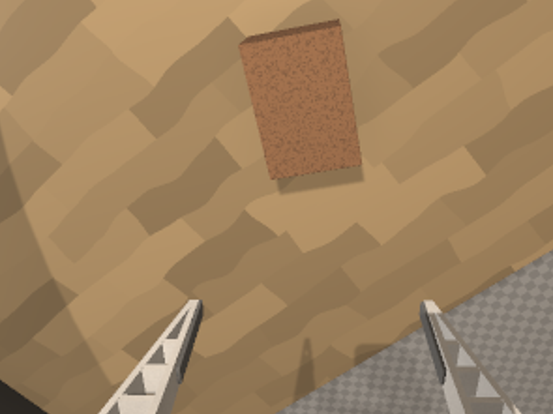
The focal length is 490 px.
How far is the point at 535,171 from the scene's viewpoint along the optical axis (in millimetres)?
510

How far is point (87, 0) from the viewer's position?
475 millimetres

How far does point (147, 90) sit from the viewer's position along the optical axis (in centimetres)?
51.0

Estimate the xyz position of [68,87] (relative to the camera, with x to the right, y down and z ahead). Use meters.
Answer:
(-0.214, -0.125, 0.516)

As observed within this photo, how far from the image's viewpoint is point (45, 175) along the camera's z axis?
1.851ft

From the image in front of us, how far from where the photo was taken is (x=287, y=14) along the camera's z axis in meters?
0.462

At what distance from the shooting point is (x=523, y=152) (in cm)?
50.1

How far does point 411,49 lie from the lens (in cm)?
46.6

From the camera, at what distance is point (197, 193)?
558 mm
